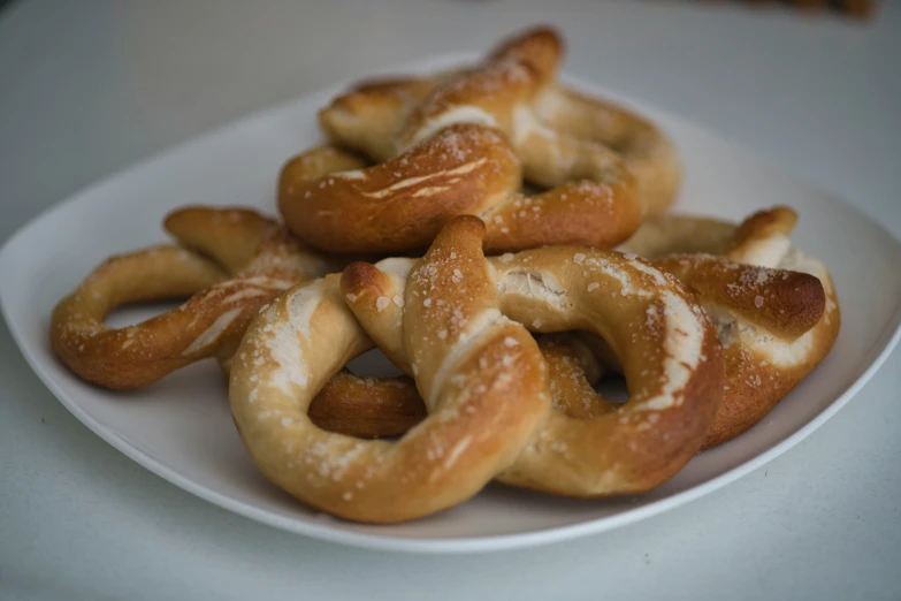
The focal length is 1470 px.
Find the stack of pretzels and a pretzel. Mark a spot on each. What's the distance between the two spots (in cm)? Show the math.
Stack of pretzels: pixel (470, 298), depth: about 34.3 cm
Pretzel: pixel (727, 299), depth: about 36.5 cm
Gap across the image: about 6.4 cm
Depth gap = 36.5 - 34.3 = 2.2 cm
Straight-line distance = sqrt(gap across the image^2 + depth gap^2) = sqrt(6.4^2 + 2.2^2) = 6.8 cm
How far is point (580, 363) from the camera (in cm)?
36.4
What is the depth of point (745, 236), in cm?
39.3
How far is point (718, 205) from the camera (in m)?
0.462
